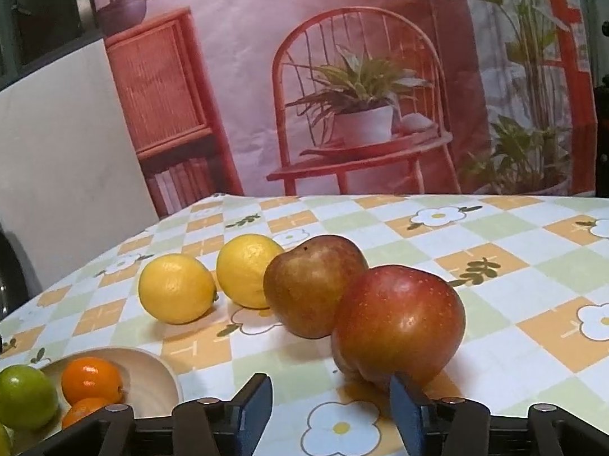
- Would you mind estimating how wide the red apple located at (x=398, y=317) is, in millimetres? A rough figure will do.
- Approx. 60 millimetres.
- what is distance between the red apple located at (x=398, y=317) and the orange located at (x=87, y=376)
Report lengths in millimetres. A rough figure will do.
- Approx. 185 millimetres.
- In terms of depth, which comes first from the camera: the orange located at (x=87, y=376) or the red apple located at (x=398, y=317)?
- The red apple.
